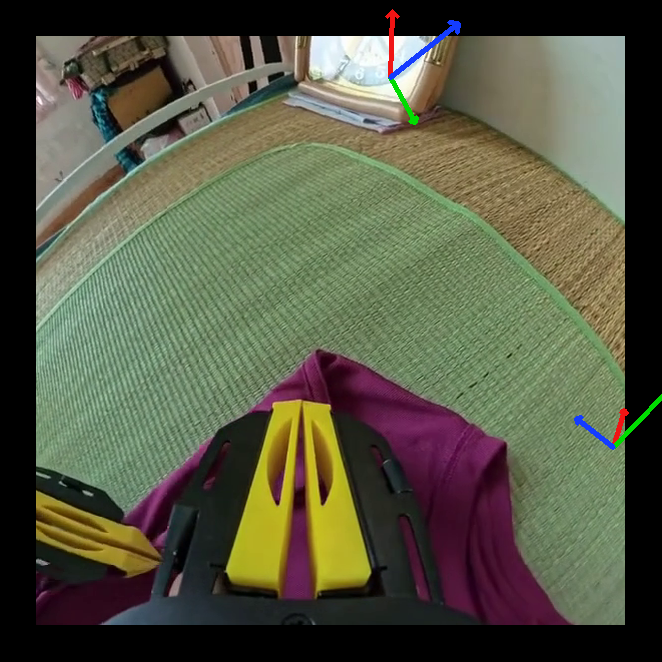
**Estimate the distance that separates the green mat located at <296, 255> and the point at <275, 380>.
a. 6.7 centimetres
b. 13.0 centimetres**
b

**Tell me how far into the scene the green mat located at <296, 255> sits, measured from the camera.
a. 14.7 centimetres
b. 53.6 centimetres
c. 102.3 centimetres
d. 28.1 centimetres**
d

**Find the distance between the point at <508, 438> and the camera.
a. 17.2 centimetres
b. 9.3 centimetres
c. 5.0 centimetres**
a

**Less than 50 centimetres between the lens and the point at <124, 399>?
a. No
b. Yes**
b

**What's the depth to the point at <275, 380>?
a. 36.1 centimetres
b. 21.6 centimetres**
b

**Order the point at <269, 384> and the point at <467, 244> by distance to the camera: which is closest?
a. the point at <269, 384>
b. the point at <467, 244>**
a

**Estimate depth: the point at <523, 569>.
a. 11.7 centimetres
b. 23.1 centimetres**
a

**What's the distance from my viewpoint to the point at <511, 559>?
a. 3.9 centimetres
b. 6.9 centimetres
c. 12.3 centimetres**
c

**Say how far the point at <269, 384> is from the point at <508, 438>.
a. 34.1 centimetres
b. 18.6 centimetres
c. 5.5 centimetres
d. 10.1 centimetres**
b

